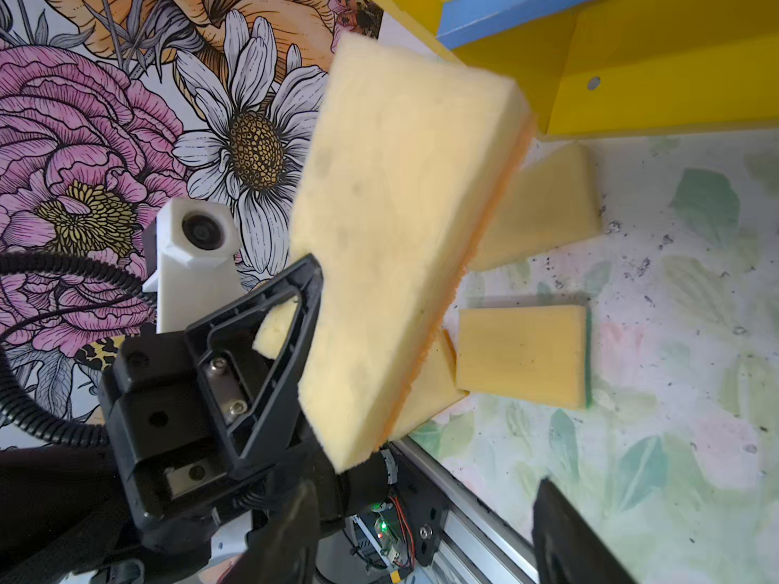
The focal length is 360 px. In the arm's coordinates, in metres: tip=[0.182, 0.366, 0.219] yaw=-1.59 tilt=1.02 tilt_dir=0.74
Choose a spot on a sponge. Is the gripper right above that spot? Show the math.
Sponge: pixel (425, 128)
Going straight down, the gripper lands at: (659, 425)
Error right in the picture ≈ 0.016 m (as if seen from straight overhead; perspective puts the point's pixel left of the landing spot)
Error up in the picture ≈ 0.089 m
Picture right, in the arm's axes = (cos(yaw), sin(yaw)) = (cos(-1.59), sin(-1.59)) = (-0.019, -1.000)
Picture up, in the arm's axes = (-sin(yaw), cos(yaw)) = (1.000, -0.019)
Move = error right × picture right + error up × picture up = 0.016 × (-0.019, -1.000) + 0.089 × (1.000, -0.019) = (0.089, -0.018) m
Goal = tip + move = (0.182, 0.366) + (0.089, -0.018) = (0.271, 0.348) m
Length of the move = √(0.089² + (-0.018)²) = 0.091 m
Lined up (within 0.02 m)? 0.091 ≥ 0.02, so no
